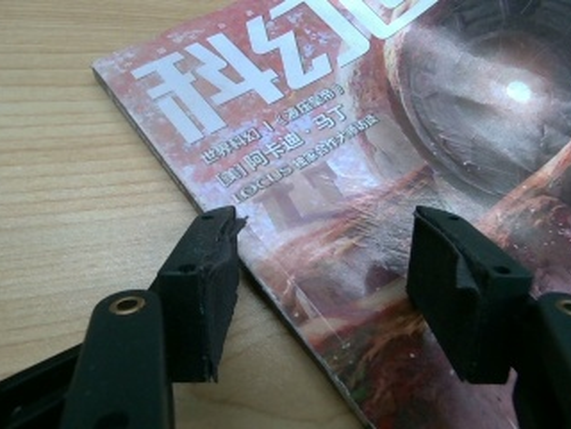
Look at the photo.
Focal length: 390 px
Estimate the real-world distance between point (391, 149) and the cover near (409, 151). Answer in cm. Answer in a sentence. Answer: Point (391, 149) and the cover near (409, 151) are 0.6 centimetres apart.
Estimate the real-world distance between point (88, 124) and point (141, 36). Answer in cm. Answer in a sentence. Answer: Point (88, 124) and point (141, 36) are 4.9 centimetres apart.
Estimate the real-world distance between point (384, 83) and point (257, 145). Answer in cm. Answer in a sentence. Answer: Point (384, 83) and point (257, 145) are 6.0 centimetres apart.
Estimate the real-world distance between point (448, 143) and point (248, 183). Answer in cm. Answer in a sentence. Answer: Point (448, 143) and point (248, 183) are 7.1 centimetres apart.
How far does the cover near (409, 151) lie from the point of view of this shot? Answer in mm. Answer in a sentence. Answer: The distance between the lens and the cover near (409, 151) is 128 millimetres.
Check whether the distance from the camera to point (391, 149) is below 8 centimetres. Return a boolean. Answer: False
